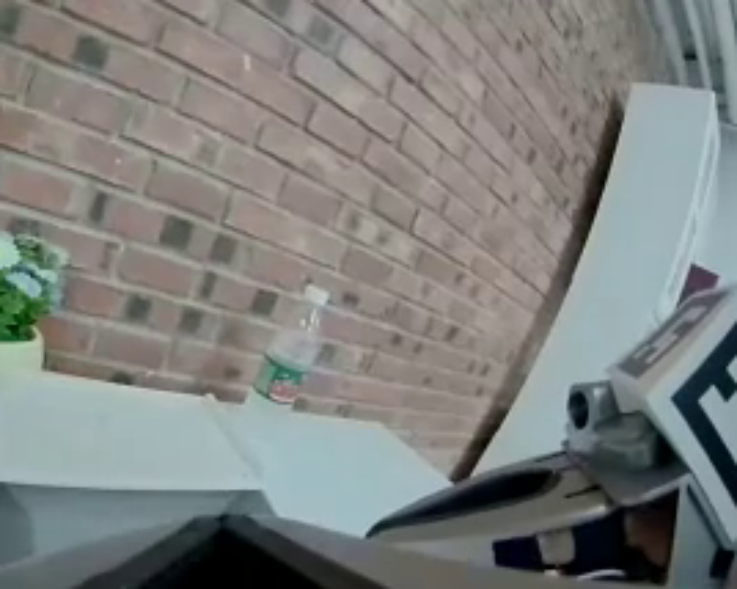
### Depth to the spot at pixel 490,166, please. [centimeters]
93.9

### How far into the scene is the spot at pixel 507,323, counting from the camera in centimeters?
122.4

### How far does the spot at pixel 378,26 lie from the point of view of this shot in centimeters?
63.1

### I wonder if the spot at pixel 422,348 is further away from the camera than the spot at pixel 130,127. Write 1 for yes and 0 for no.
1

